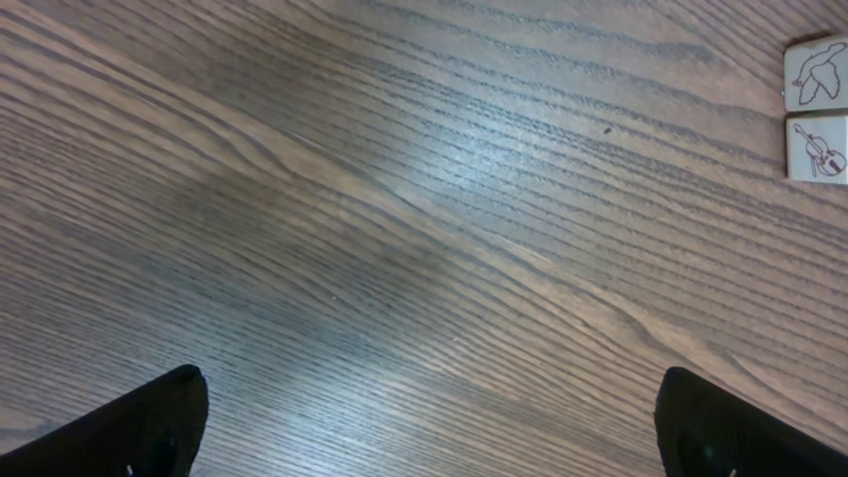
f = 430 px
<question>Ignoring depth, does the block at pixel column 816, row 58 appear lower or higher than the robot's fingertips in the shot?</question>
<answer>higher</answer>
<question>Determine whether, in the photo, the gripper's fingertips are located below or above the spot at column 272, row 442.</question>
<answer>above</answer>
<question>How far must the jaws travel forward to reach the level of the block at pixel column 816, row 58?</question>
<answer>approx. 13.1 centimeters</answer>
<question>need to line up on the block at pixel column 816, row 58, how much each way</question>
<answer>17.1 centimeters right; 6.1 centimeters up</answer>
